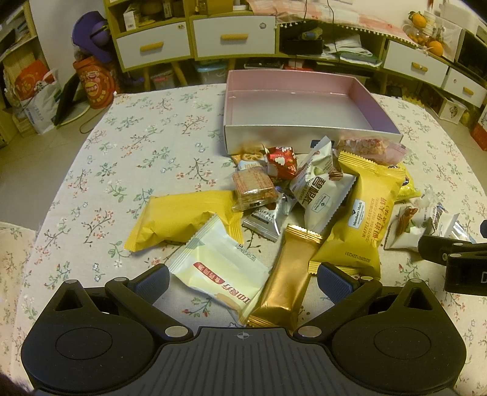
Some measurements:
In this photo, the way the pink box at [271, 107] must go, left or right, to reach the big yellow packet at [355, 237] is right.
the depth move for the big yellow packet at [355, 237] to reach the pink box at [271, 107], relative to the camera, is farther
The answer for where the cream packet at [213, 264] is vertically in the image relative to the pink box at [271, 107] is down.
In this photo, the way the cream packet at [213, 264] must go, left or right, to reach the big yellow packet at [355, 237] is right.
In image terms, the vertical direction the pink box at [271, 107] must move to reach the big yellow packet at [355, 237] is down.
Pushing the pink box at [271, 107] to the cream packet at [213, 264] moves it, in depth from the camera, closer
